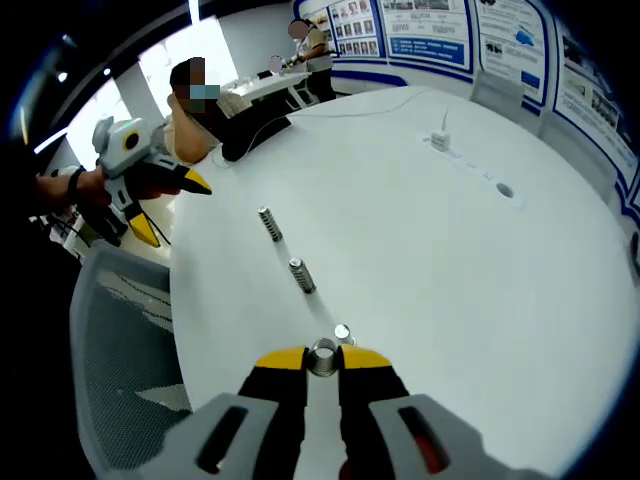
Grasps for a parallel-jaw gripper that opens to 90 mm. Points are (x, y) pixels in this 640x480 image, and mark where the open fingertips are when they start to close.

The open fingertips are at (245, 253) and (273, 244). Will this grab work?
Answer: No

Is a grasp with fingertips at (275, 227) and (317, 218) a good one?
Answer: No

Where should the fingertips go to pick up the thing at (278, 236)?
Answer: [[259, 232], [282, 219]]

